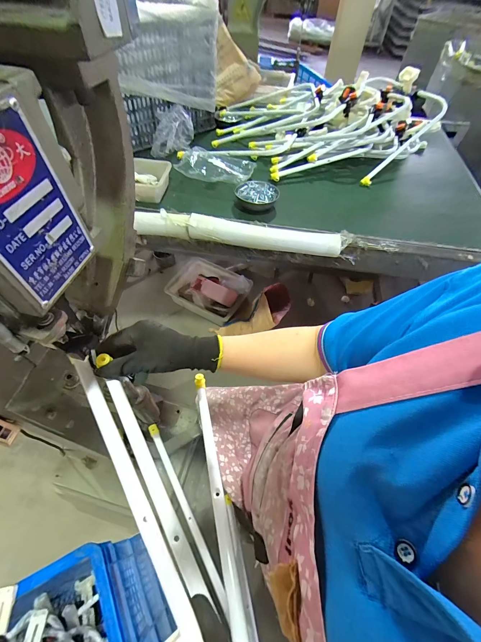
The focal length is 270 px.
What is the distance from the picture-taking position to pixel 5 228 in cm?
16.4

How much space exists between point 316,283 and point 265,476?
1.543 meters

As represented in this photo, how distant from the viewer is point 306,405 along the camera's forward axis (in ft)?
0.845

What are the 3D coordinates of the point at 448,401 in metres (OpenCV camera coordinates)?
(0.131, 0.050, 0.172)

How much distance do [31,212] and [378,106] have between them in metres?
1.415

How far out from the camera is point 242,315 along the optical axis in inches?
69.81

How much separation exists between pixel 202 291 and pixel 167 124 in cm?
83.3

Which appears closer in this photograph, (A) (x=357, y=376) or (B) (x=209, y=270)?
(A) (x=357, y=376)

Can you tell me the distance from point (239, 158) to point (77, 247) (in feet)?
3.314

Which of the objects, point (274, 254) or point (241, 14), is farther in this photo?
point (241, 14)

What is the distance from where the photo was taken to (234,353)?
0.366m

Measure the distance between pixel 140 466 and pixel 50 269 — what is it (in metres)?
0.239

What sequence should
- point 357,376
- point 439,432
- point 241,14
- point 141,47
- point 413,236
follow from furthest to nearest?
point 241,14
point 413,236
point 141,47
point 357,376
point 439,432

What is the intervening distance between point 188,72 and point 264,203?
668mm

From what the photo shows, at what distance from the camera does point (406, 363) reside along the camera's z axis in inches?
7.82

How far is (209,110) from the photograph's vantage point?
123.3 centimetres

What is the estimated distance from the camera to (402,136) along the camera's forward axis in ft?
3.801

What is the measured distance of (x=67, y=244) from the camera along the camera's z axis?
0.697ft

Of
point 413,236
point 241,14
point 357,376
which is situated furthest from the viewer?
point 241,14

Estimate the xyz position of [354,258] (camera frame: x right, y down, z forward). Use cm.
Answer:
(36.6, -20.0, 88.0)

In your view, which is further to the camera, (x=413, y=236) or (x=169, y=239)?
(x=413, y=236)

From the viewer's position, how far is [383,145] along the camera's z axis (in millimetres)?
1133

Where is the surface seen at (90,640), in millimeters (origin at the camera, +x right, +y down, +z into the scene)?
(-416, 885, 758)
